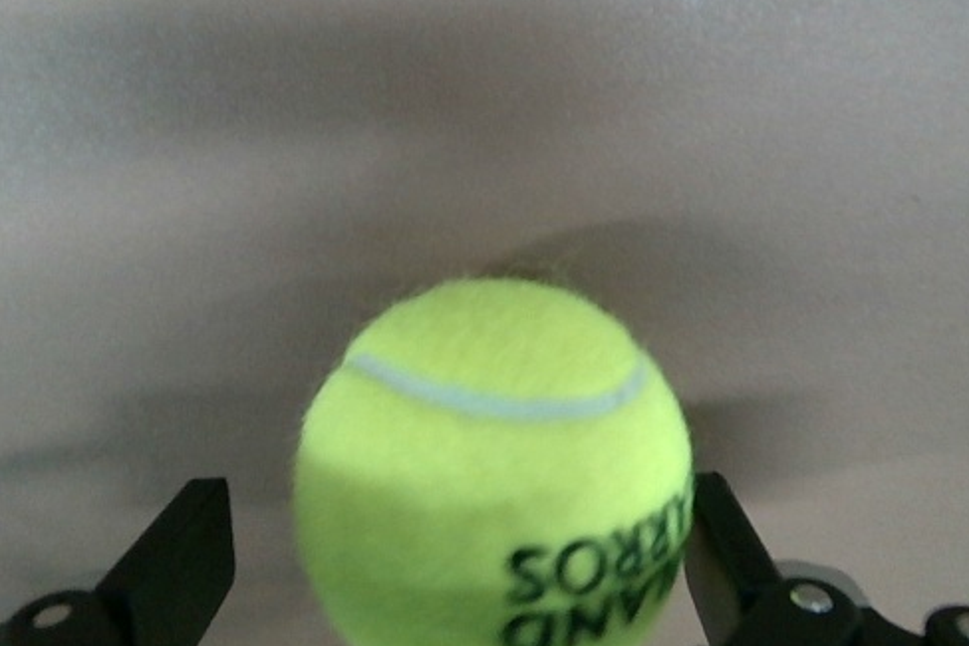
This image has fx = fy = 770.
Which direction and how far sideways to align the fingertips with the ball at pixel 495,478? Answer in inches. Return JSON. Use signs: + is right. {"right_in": 0.3}
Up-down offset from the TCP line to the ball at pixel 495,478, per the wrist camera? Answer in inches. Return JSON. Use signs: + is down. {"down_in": -1.1}
